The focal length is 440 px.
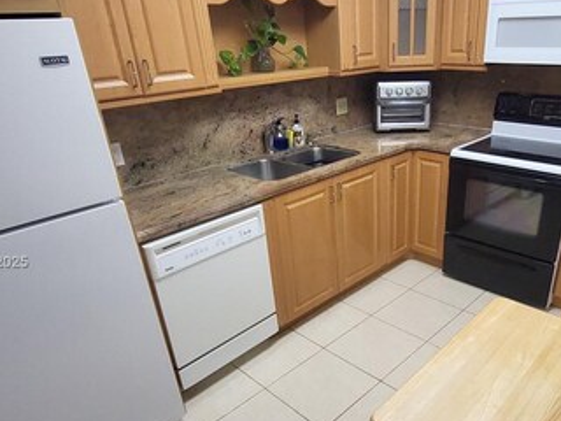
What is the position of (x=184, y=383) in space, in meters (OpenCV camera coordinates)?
(-0.41, 0.79, 2.03)

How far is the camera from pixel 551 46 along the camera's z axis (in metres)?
2.25

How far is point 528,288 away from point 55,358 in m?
2.30

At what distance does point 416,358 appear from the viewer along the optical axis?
212 centimetres

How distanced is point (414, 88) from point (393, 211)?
845mm

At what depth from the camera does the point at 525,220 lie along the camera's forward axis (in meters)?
2.26

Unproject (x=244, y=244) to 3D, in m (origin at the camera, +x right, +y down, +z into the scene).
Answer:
(-0.14, 0.17, 2.11)

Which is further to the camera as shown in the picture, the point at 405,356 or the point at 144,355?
the point at 405,356

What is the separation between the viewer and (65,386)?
158 cm

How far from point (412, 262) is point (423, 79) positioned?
1.31 meters

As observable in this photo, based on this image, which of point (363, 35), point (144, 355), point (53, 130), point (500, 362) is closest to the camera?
point (500, 362)

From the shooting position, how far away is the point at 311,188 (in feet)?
7.59

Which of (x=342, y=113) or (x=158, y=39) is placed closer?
(x=158, y=39)

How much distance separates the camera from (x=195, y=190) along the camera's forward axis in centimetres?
228

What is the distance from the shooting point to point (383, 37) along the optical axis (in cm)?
282

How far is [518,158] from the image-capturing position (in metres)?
2.25

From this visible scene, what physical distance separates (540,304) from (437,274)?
74 centimetres

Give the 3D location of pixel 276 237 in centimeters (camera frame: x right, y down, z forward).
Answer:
(0, 15, 224)

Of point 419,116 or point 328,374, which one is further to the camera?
point 419,116

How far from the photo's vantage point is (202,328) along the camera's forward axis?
2038 mm

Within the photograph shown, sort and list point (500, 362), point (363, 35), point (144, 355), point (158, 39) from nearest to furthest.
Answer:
point (500, 362), point (144, 355), point (158, 39), point (363, 35)

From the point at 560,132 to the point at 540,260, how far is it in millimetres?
797

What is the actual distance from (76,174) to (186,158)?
1086 millimetres
